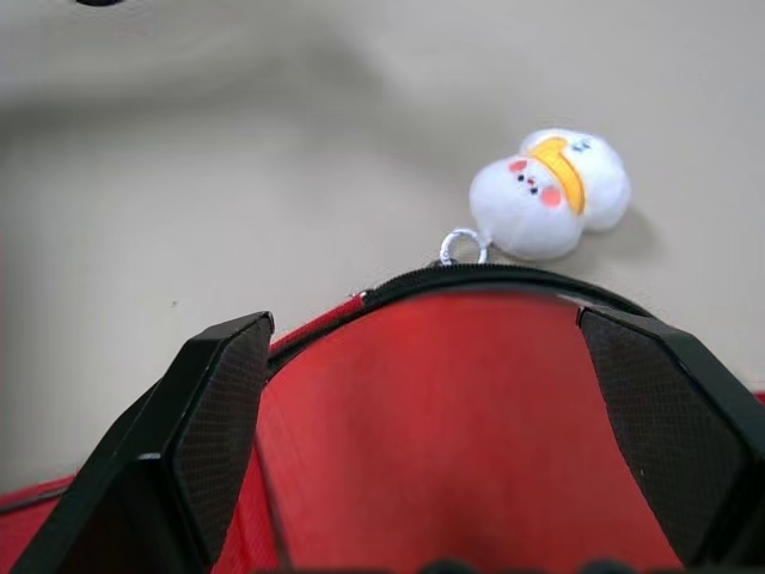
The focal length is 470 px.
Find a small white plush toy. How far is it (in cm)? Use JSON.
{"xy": [564, 188], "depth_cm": 20.3}
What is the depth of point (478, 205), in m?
0.221
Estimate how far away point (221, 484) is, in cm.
7.2
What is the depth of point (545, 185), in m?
0.202
